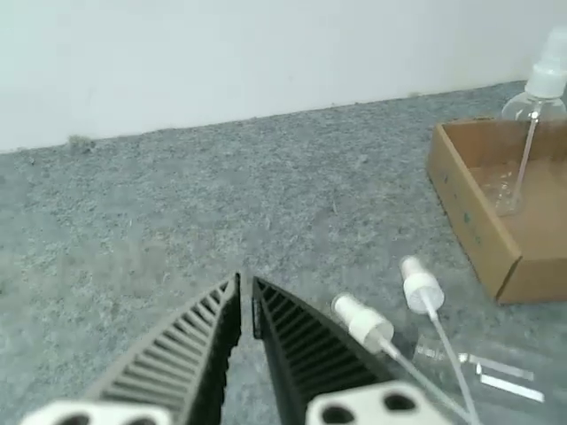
Q1. 100 cm: is pixel column 294, row 74 farther than that from the camera?
Options: No | Yes
A1. No

Q2. Work out how far pixel column 545, row 244 is from the camera's viewpoint.
Options: 58 cm | 36 cm
A2. 36 cm

Q3. Which is closer to the camera if you compare pixel column 553, row 311 and pixel column 456, row 186?
Options: pixel column 553, row 311 | pixel column 456, row 186
A3. pixel column 553, row 311

Q4. Determine whether pixel column 15, row 191 or pixel column 107, row 326 is closer to the camera.
Options: pixel column 107, row 326 | pixel column 15, row 191
A4. pixel column 107, row 326

Q5. So how far is pixel column 45, row 375 from pixel column 15, row 191?
Options: 28 cm | 17 cm | 79 cm | 47 cm
A5. 28 cm

Q6. So how far away from us is pixel column 45, row 375 in this picture?
Options: 32 cm | 56 cm
A6. 32 cm

Q7. how far is it pixel column 545, row 244 to pixel column 294, row 74
Options: 96 cm | 39 cm | 25 cm | 62 cm
A7. 39 cm

